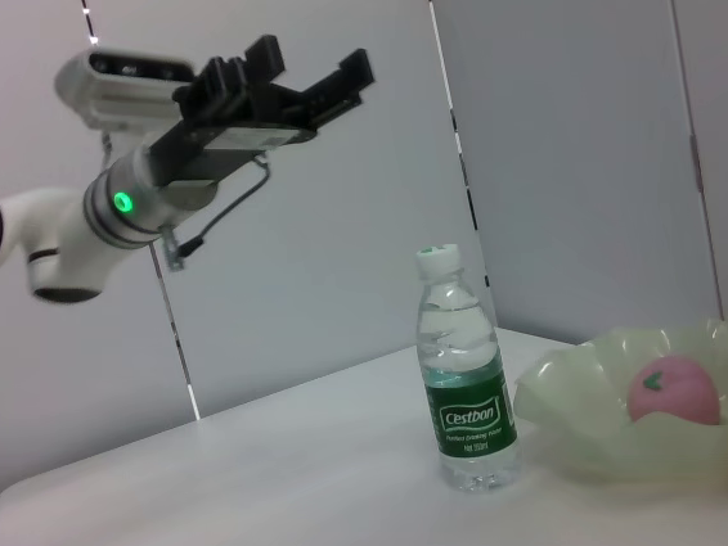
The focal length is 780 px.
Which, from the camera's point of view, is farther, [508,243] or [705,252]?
[508,243]

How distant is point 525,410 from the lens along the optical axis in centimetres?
58.4

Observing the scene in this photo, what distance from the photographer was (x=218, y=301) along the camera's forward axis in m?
0.922

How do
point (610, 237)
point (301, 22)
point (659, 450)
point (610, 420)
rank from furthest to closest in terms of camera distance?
1. point (301, 22)
2. point (610, 237)
3. point (610, 420)
4. point (659, 450)

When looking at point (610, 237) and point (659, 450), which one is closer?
point (659, 450)

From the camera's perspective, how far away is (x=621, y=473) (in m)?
0.530

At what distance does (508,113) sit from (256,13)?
0.311 meters

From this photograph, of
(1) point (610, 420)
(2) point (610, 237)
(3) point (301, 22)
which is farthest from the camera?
(3) point (301, 22)

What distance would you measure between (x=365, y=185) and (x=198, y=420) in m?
0.345

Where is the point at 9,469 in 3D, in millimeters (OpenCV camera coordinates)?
(-383, 213, 860)

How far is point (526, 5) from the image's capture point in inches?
31.14

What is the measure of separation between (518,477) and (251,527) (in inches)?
8.11

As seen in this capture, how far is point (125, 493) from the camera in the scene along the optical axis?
2.413 ft

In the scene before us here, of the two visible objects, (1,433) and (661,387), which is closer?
(661,387)

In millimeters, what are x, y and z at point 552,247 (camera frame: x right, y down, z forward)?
(211, -29, 868)

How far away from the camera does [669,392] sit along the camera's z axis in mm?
567

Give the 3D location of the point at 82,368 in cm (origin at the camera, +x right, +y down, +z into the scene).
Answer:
(-31.2, 10.6, 87.8)

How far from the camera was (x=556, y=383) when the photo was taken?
633 millimetres

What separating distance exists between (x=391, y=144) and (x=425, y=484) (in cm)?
49.2

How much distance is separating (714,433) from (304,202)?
1.890 feet

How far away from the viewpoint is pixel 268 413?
878mm

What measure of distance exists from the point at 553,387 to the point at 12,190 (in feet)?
1.933

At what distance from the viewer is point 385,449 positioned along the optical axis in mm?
694
